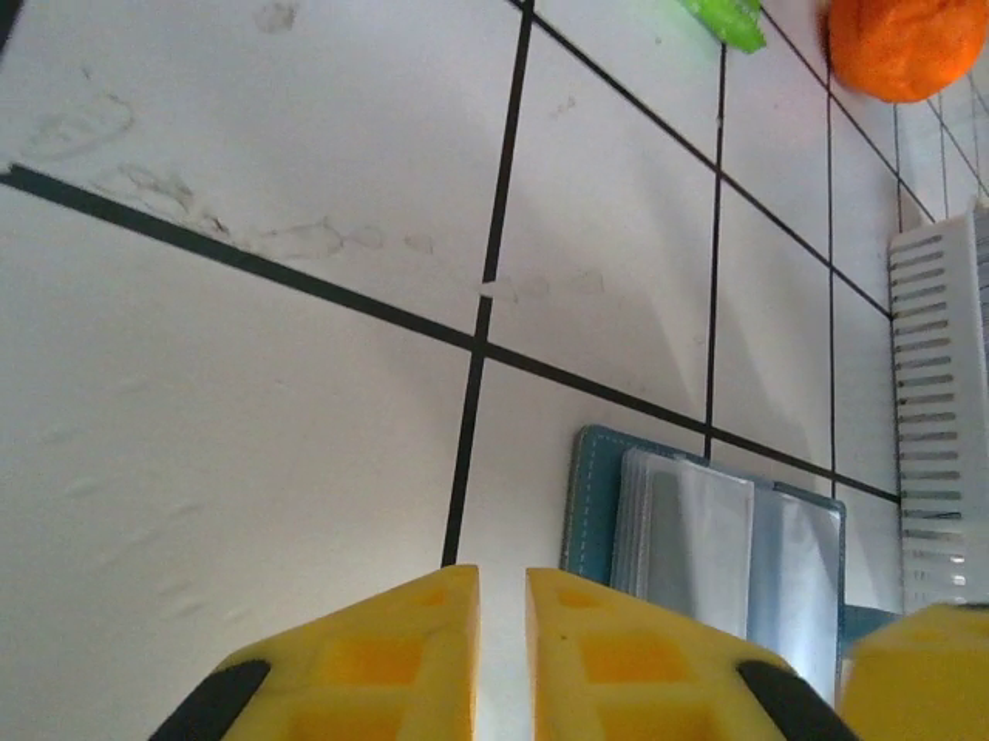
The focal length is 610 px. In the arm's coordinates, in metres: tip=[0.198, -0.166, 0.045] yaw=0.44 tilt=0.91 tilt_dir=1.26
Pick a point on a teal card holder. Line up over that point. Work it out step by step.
Teal card holder: pixel (595, 491)
Going straight down, the gripper lands at: (372, 567)
Error right in the image ≈ 0.062 m
Error up in the image ≈ 0.014 m
Image right, in the arm's axes = (cos(yaw), sin(yaw)) = (cos(0.44), sin(0.44)) = (0.905, 0.426)
Image up, in the arm's axes = (-sin(yaw), cos(yaw)) = (-0.426, 0.905)
Move = error right × image right + error up × image up = 0.062 × (0.905, 0.426) + 0.014 × (-0.426, 0.905) = (0.050, 0.039) m
New position = tip + move = (0.198, -0.166) + (0.050, 0.039) = (0.248, -0.127) m
Length of the move = √(0.050² + 0.039²) = 0.063 m
Lined up to begin with (within 0.02 m)? 0.063 ≥ 0.02, so no
